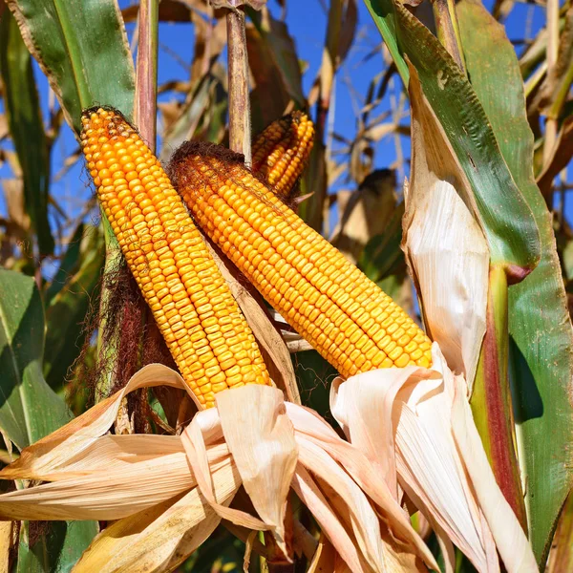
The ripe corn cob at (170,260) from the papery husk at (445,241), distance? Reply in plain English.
About 6.7 inches apart.

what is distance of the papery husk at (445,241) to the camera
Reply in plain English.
Approximately 22.6 inches.

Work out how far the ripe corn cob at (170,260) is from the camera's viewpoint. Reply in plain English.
The ripe corn cob at (170,260) sits about 23.0 inches away.

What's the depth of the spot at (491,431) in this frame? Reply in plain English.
20.9 inches or so.

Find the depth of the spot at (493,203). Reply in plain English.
Close to 22.3 inches.

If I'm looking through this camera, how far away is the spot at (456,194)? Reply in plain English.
The spot at (456,194) sits about 22.6 inches away.

